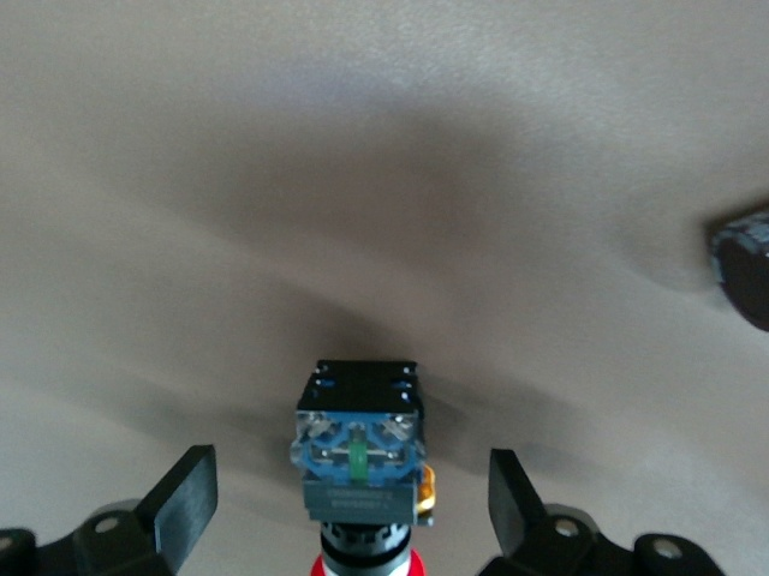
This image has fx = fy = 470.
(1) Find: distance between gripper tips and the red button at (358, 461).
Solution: The red button at (358, 461) is located 37 mm from the end effector's fingertips.
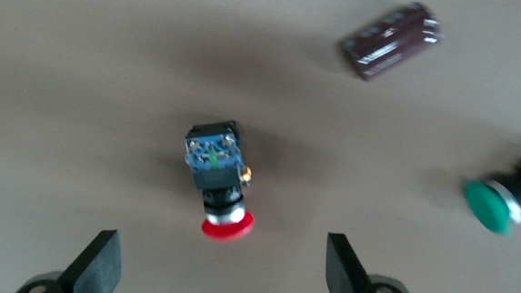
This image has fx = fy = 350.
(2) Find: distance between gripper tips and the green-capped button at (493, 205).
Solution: The green-capped button at (493, 205) is located 197 mm from the end effector's fingertips.
